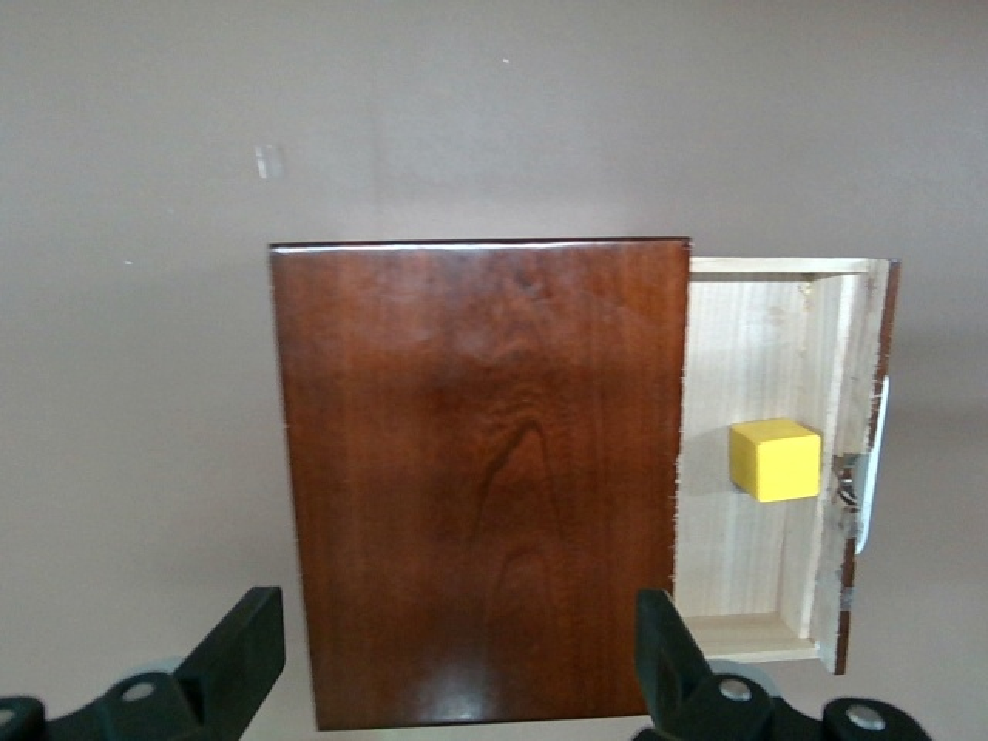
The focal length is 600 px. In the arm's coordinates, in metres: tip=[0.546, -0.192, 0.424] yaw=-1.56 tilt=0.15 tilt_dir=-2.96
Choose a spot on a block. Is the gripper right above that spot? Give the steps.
Block: pixel (774, 451)
Going straight down, the gripper lands at: (473, 392)
Gap right in the image ≈ 0.223 m
Gap up in the image ≈ -0.063 m
Image right, in the arm's axes = (cos(yaw), sin(yaw)) = (cos(-1.56), sin(-1.56)) = (0.011, -1.000)
Image up, in the arm's axes = (-sin(yaw), cos(yaw)) = (1.000, 0.011)
Move = gap right × image right + gap up × image up = 0.223 × (0.011, -1.000) + (-0.063) × (1.000, 0.011) = (-0.061, -0.224) m
New position = tip + move = (0.546, -0.192) + (-0.061, -0.224) = (0.485, -0.416) m
Distance to move = √((-0.061)² + (-0.224)²) = 0.232 m
Lined up (within 0.02 m)? 0.232 ≥ 0.02, so no
